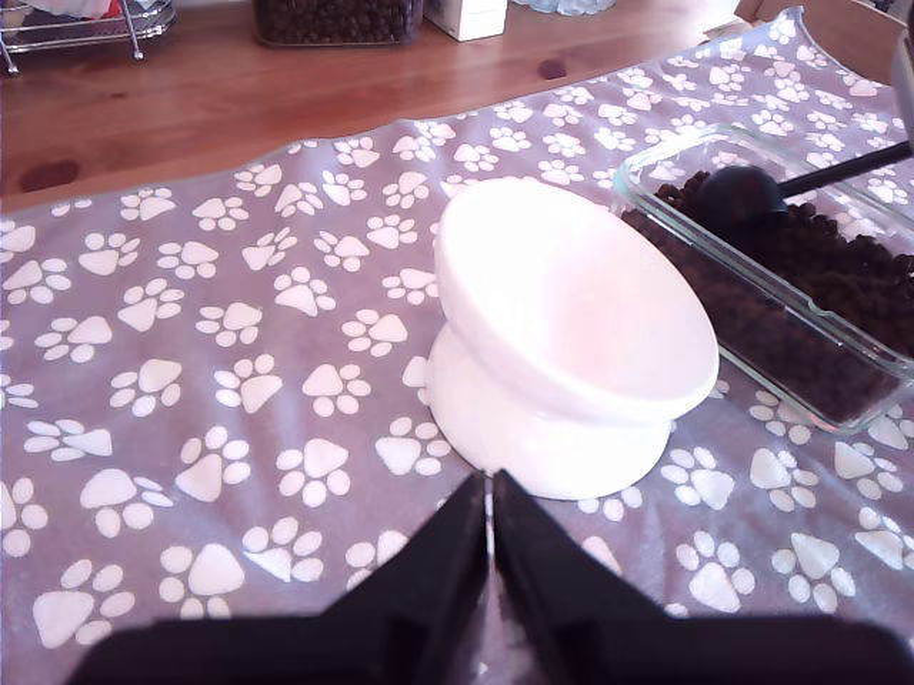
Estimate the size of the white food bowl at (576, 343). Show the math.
Actual size: about 13.8 cm
Edges: (461, 454), (631, 228)
Size in pixels = sqrt((631 - 461)^2 + (454 - 228)^2) = 283 px
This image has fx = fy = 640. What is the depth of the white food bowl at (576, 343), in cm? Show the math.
Distance from the camera = focal length * actual size / size in pixels = 640 * 13.8 / 283 = 31.2 cm
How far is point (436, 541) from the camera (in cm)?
9.9
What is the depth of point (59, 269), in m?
0.336
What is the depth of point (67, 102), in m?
0.453
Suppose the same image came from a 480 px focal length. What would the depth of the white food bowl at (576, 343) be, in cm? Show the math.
Distance from the camera = focal length * actual size / size in pixels = 480 * 13.8 / 283 = 23.4 cm
